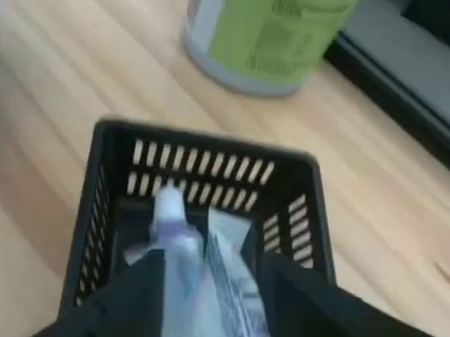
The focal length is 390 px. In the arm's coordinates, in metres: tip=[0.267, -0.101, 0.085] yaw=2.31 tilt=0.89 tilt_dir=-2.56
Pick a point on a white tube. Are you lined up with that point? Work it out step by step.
White tube: pixel (199, 279)
Where the gripper would land if it went straight down: (172, 323)
Error right in the image ≈ 0.012 m
Error up in the image ≈ 0.020 m
Image right, in the arm's axes = (cos(yaw), sin(yaw)) = (cos(2.31), sin(2.31)) = (-0.674, 0.739)
Image up, in the arm's axes = (-sin(yaw), cos(yaw)) = (-0.739, -0.674)
Move = error right * image right + error up * image up = 0.012 * (-0.674, 0.739) + 0.020 * (-0.739, -0.674) = (-0.023, -0.005) m
New position = tip + move = (0.267, -0.101) + (-0.023, -0.005) = (0.244, -0.106) m
Distance to move = sqrt((-0.023)^2 + (-0.005)^2) = 0.024 m
Lined up (within 0.02 m)? 0.024 >= 0.02, so no
